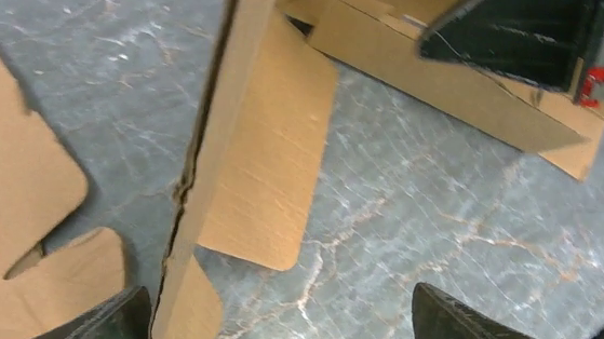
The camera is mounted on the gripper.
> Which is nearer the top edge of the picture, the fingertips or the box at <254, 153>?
the box at <254, 153>
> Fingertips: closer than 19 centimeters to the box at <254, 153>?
yes
